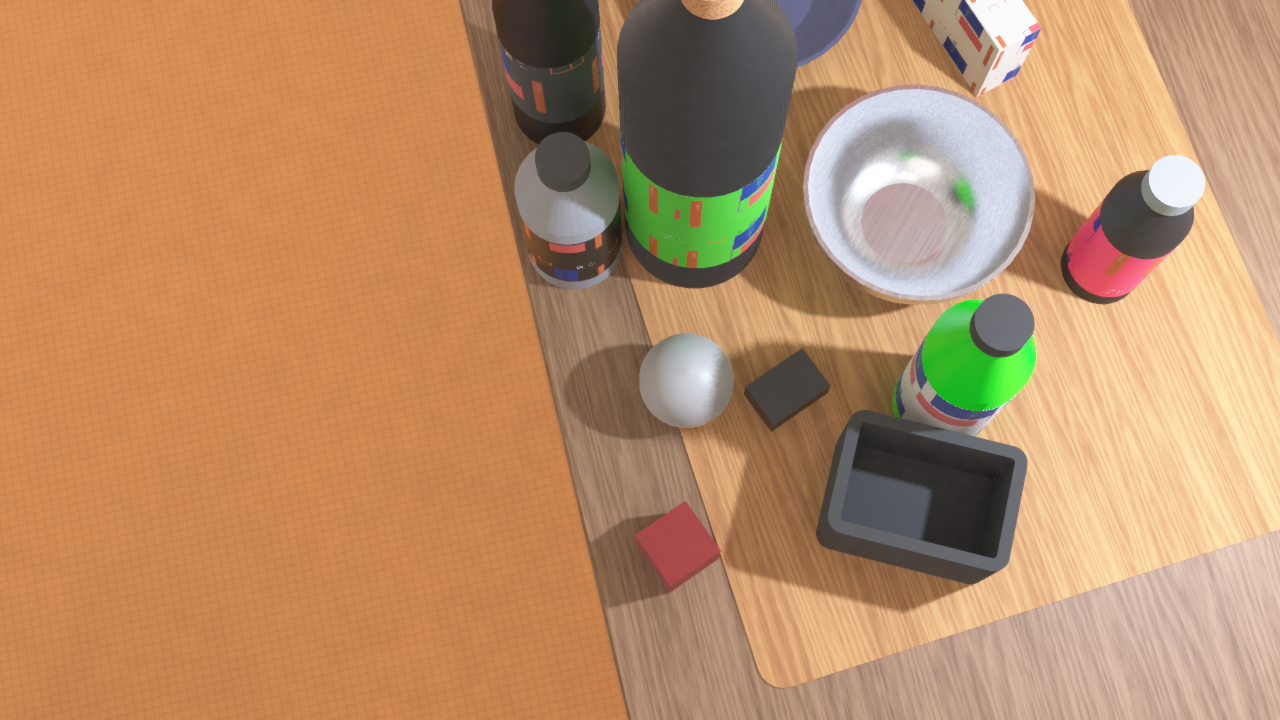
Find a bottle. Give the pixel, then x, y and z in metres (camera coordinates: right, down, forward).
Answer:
(969,365), at (0.171, 0.003, 0.771)

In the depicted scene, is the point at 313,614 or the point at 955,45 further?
the point at 313,614

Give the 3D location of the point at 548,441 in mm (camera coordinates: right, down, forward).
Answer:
(-111, 98, 1797)

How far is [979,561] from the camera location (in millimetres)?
826

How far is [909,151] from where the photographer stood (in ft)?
3.096

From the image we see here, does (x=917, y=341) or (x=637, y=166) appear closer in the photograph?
(x=637, y=166)

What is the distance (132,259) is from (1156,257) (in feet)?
4.525

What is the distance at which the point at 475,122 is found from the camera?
1908mm

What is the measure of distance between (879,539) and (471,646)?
0.991 m

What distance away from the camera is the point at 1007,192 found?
91.4 centimetres

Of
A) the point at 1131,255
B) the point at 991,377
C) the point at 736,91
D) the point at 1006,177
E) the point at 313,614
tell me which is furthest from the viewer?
the point at 313,614

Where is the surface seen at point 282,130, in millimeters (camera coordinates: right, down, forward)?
(-458, -294, 1907)

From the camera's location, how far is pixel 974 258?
920 mm

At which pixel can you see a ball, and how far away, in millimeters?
(686,380), 861 millimeters

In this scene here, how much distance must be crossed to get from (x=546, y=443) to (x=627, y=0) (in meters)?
0.884

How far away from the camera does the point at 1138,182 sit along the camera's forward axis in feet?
2.692

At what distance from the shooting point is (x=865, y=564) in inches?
34.95

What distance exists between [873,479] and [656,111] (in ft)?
0.986

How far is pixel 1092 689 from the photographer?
0.869 metres
